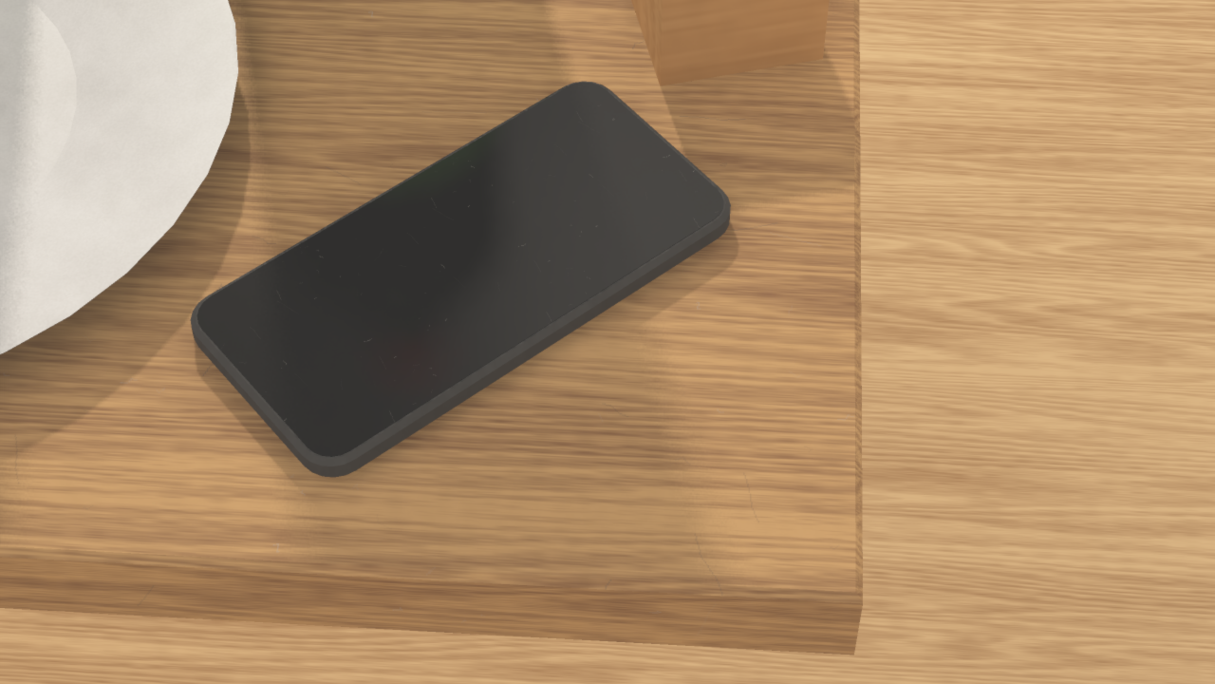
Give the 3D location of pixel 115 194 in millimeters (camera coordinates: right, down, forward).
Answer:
(-138, -41, 641)

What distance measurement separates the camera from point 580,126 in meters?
0.66

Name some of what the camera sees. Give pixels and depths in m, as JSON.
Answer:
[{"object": "phone", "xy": [457, 275], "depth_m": 0.628}]

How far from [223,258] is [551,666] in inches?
28.46

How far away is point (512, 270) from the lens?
24.77 inches

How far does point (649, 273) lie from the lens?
0.63 meters

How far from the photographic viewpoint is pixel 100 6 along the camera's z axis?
27.19 inches

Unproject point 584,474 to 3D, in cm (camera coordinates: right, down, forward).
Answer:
(-0.6, 3.5, 59.8)

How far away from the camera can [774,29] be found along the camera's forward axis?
675mm

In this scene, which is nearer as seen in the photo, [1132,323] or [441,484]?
[441,484]

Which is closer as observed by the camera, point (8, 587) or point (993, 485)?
point (8, 587)

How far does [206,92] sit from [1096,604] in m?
0.83

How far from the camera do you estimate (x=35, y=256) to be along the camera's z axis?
62.8cm

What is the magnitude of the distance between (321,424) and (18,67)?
0.17m

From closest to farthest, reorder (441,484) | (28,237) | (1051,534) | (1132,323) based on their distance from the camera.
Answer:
(441,484) < (28,237) < (1051,534) < (1132,323)

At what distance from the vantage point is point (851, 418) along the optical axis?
0.61 m

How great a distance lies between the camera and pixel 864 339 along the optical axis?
4.837 ft

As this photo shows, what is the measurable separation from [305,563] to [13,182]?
0.511ft
